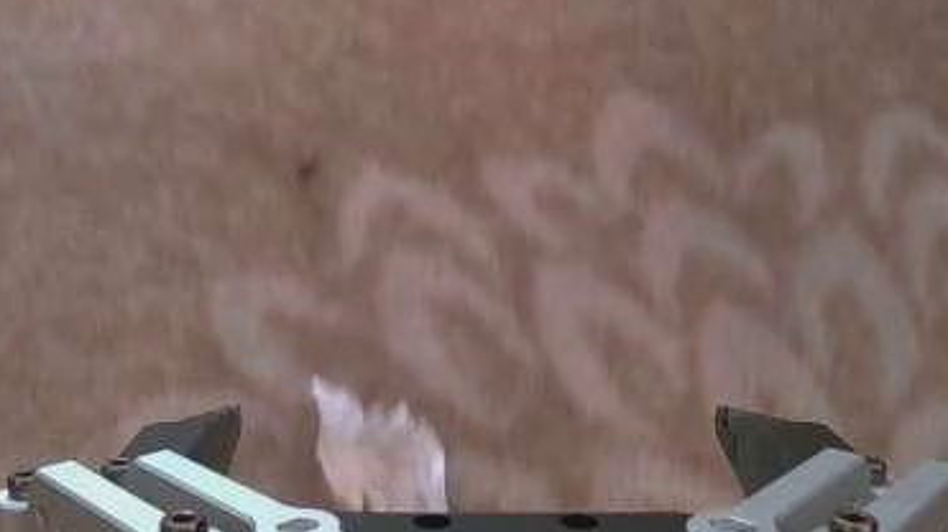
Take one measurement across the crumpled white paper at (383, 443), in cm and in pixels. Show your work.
True size: about 3.5 cm
Edges: (315, 443), (443, 443)
Size in the image = 443 - 315 = 128 px
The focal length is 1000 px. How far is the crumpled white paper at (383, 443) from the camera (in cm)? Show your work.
Distance = focal length * true size / size in the image = 1000 * 3.5 / 128 = 27.3 cm
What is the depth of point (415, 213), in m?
0.323
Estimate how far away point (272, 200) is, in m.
0.322
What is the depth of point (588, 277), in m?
0.311
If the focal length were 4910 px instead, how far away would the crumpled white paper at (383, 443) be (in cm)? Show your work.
Distance = focal length * true size / size in the image = 4910 * 3.5 / 128 = 134.3 cm
